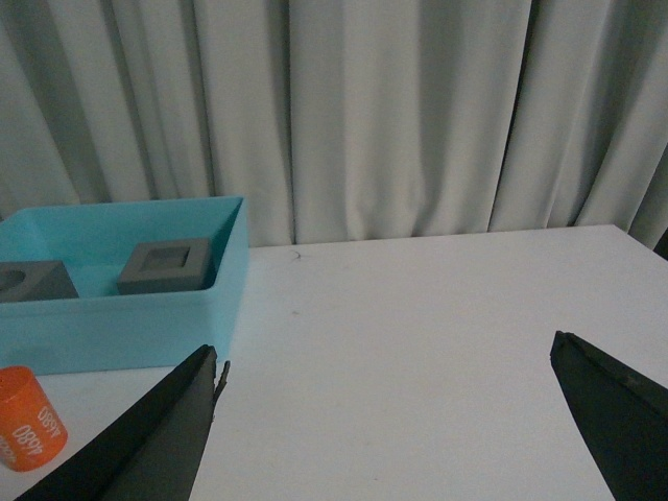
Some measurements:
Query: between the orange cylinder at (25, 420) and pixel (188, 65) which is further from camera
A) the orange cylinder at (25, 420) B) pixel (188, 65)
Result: B) pixel (188, 65)
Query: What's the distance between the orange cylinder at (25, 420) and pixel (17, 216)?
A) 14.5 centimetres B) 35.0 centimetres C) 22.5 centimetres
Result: B) 35.0 centimetres
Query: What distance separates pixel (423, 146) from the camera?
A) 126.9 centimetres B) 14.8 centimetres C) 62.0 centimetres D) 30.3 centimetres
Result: C) 62.0 centimetres
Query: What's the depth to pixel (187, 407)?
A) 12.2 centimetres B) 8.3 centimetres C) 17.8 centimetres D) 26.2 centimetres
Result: B) 8.3 centimetres
